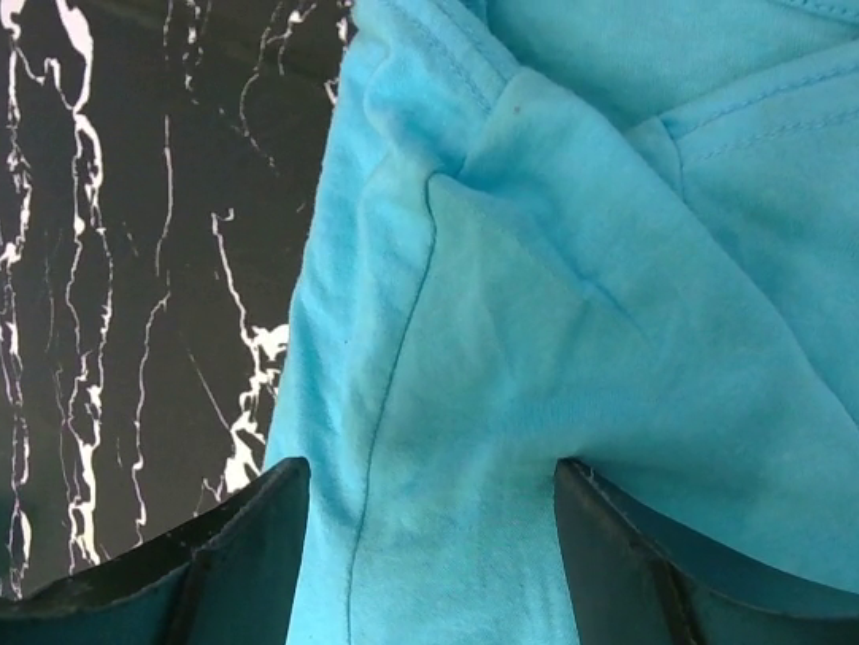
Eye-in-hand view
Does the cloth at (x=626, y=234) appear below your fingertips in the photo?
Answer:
No.
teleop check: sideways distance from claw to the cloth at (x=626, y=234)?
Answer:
I'd say 0.040 m to the right.
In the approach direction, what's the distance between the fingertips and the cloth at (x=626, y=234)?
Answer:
It's 0.024 m.
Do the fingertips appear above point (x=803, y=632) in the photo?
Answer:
Yes.
